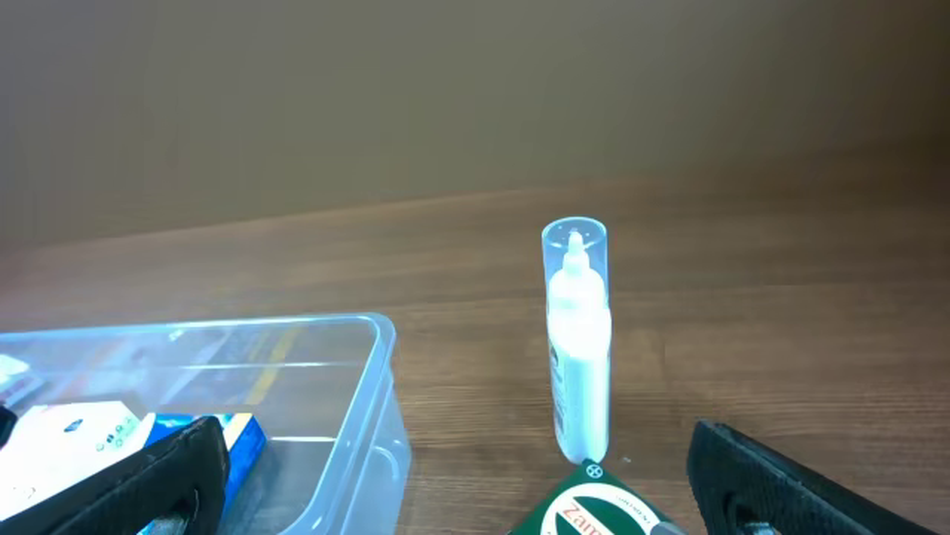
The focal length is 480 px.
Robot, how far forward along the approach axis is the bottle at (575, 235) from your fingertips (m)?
0.128 m.
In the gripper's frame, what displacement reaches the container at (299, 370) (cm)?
10.6 cm left, then 10.9 cm down, then 16.8 cm forward.
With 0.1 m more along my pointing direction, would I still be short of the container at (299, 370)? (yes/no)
Yes.
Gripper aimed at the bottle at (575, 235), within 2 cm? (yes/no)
No.
